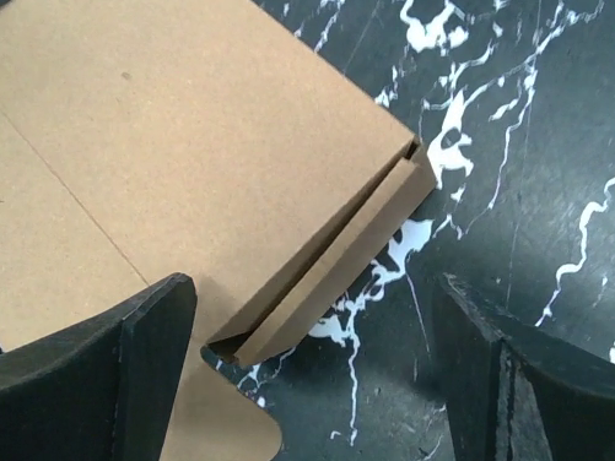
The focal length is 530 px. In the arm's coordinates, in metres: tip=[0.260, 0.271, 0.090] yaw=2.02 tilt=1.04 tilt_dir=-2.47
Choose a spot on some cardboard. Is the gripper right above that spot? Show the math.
Cardboard: pixel (113, 139)
Going straight down, the gripper lands at: (378, 287)
Error right in the picture ≈ -0.071 m
Error up in the picture ≈ 0.050 m
Picture right, in the arm's axes = (cos(yaw), sin(yaw)) = (cos(2.02), sin(2.02)) = (-0.434, 0.901)
Picture up, in the arm's axes = (-sin(yaw), cos(yaw)) = (-0.901, -0.434)
Move = error right · picture right + error up · picture up = -0.071 · (-0.434, 0.901) + 0.050 · (-0.901, -0.434) = (-0.014, -0.086) m
New position = tip + move = (0.260, 0.271) + (-0.014, -0.086) = (0.246, 0.185) m
Length of the move = √((-0.014)² + (-0.086)²) = 0.087 m
Lined up (within 0.02 m)? 0.087 ≥ 0.02, so no
